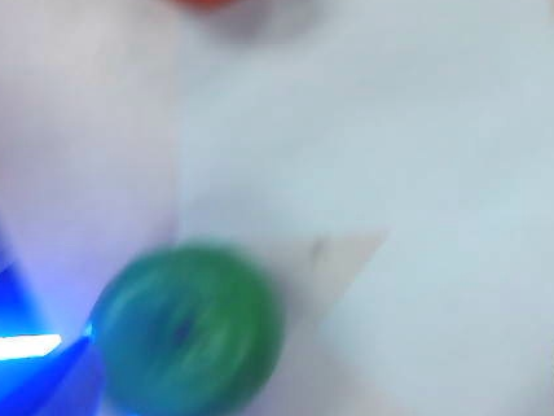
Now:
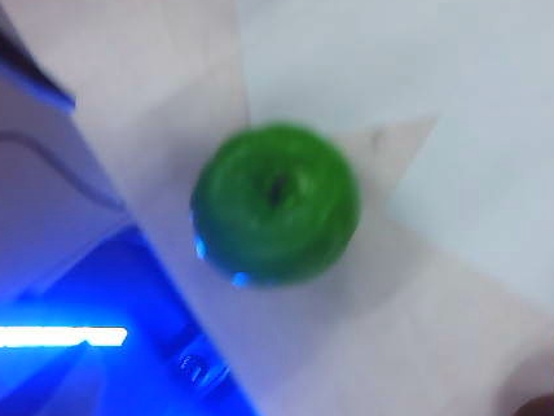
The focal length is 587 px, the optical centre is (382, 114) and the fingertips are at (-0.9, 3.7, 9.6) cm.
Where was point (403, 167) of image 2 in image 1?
[342, 286]
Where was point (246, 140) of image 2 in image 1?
[158, 264]
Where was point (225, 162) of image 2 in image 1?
[127, 292]
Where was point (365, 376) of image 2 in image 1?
out of view
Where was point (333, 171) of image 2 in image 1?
[249, 312]
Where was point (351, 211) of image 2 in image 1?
[269, 352]
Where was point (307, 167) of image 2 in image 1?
[220, 306]
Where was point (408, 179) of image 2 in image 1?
[346, 300]
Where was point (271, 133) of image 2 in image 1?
[189, 256]
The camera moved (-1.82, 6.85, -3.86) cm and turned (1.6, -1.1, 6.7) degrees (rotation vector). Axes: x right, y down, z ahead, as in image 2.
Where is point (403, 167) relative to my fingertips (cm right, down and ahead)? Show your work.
Match in image 1: (342, 286)
Lens distortion: small
Without the rotation = (342, 286) rotated by (-1.6, 1.1, -6.7) degrees = (374, 307)
Shift in y = 307 - 167 = 140 px
Pixels from centre = 307 - 114 = 193 px
Depth = (focal length · move down - pixels from centre · move ahead) / shift = (587 · 6.85 - 193 · (-3.86)) / 140 = (4020.95 - (-744.98)) / 140 = 4765.93 / 140 = 34.0 cm
Right of the camera = (x - centre x) · depth / focal length = (403 - 382) · 34.0 / 587 = 1.2 cm
Down from the camera = (y - centre y) · depth / focal length = (167 - 114) · 34.0 / 587 = 3.1 cm
Offset = (right, down, depth) - fingertips = (1.2, 3.1, 34.0) - (-0.9, 3.7, 9.6) = (2.1, -0.6, 24.4) cm
If I closed now, would that point be between the fingertips? no
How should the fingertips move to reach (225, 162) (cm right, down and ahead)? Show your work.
Match in image 1: (127, 292)
Lens distortion: small
Without the rotation = (127, 292) rotated by (-1.6, 1.1, -6.7) degrees = (161, 337)
Shift in y = 337 - 162 = 175 px
Pixels from centre = 337 - 114 = 223 px
Depth = (focal length · move down - pixels from centre · move ahead) / shift = (587 · 6.85 - 223 · (-3.86)) / 175 = (4020.95 - (-860.78)) / 175 = 4881.73 / 175 = 27.9 cm
Right of the camera = (x - centre x) · depth / focal length = (225 - 382) · 27.9 / 587 = -7.5 cm
Down from the camera = (y - centre y) · depth / focal length = (162 - 114) · 27.9 / 587 = 2.3 cm
Offset = (right, down, depth) - fingertips = (-7.5, 2.3, 27.9) - (-0.9, 3.7, 9.6) = (-6.6, -1.4, 18.3) cm
If I closed now, would that point be between the fingertips? no
